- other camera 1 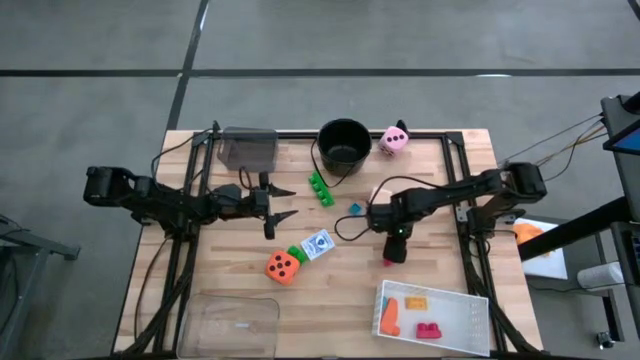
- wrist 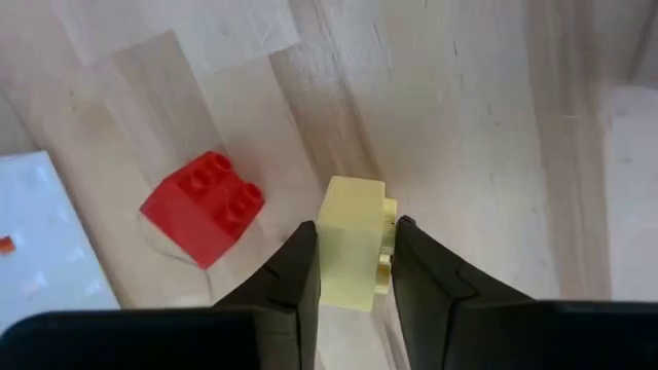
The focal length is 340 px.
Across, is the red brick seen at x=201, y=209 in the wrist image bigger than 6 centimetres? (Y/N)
N

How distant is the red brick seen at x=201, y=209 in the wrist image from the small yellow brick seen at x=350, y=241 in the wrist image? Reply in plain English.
Looks like 5.1 centimetres.

